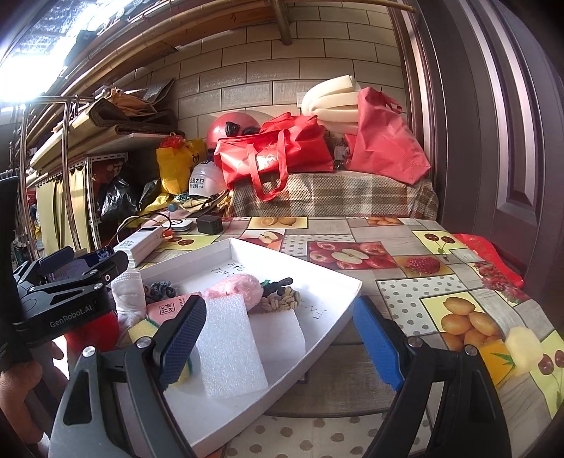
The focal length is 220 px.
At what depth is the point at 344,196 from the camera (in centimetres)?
68.5

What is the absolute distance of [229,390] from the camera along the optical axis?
0.434ft

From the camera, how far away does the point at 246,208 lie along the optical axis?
776 mm

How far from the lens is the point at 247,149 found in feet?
2.300

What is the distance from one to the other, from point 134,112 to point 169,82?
0.348 m

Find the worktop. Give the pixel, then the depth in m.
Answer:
[405, 292], 0.272 m

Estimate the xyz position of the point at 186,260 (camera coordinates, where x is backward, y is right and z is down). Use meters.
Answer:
(-0.328, -0.149, 0.034)

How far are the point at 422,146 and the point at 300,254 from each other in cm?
72.6

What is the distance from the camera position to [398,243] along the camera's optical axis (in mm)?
429

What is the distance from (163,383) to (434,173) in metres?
0.907

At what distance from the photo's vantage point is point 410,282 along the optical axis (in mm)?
292

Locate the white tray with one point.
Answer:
(327, 331)

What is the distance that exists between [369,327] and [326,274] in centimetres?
17.6

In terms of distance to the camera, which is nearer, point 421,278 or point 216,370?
point 216,370

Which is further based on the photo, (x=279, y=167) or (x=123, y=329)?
(x=279, y=167)

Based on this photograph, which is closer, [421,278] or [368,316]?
[368,316]

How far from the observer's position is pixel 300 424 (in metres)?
0.121

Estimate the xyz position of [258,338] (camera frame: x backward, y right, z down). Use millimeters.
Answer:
(-188, -19, 92)

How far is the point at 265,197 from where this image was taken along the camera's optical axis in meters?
0.725
